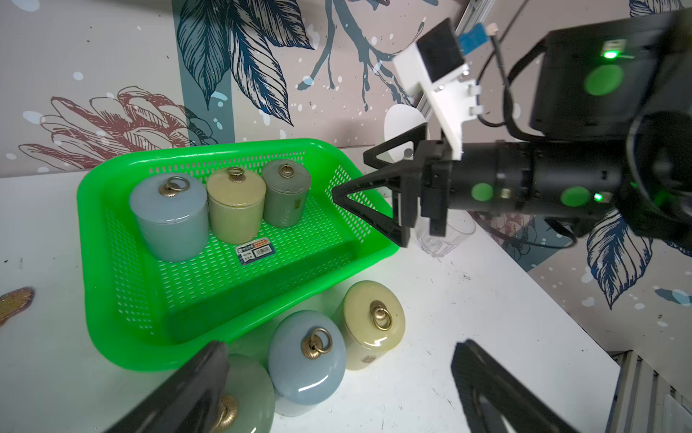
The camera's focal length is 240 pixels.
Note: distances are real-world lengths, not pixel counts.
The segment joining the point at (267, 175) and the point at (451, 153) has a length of 10.8 inches.
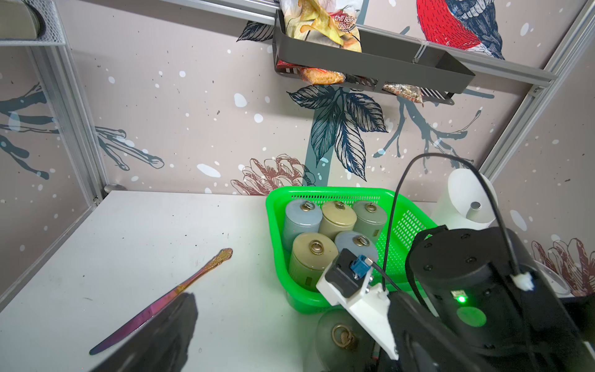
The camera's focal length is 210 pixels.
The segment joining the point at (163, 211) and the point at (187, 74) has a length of 12.1 inches.
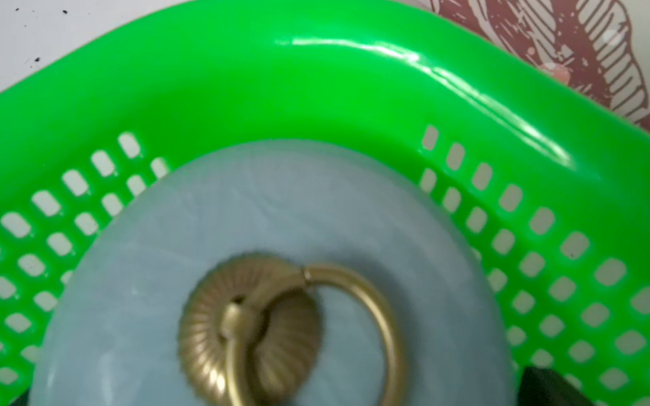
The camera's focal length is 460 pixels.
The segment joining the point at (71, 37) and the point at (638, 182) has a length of 10.6 inches.
